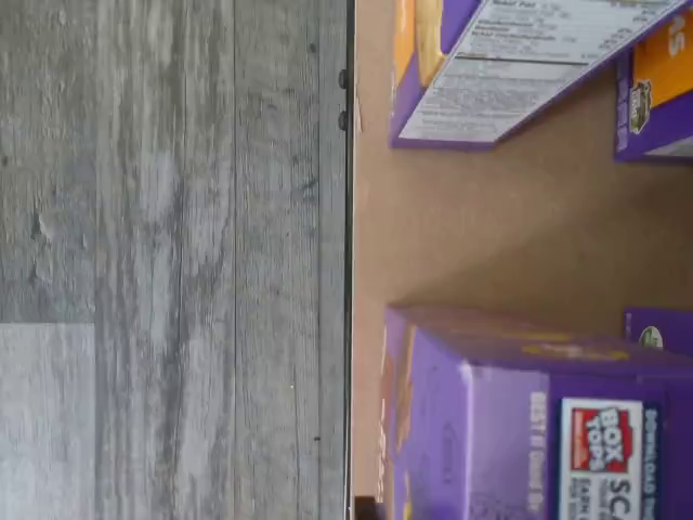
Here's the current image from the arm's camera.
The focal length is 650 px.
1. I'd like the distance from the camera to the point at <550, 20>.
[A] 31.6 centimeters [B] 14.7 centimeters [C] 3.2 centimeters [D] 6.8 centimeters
B
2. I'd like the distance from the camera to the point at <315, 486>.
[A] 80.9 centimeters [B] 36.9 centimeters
B
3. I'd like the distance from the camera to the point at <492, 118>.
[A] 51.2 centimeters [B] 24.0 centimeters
B
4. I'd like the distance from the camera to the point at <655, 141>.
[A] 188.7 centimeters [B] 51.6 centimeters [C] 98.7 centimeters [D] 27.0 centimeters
D
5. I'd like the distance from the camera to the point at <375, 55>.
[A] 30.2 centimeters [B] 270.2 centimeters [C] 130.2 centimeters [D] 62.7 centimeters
A
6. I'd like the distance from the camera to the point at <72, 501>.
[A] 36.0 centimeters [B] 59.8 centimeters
A
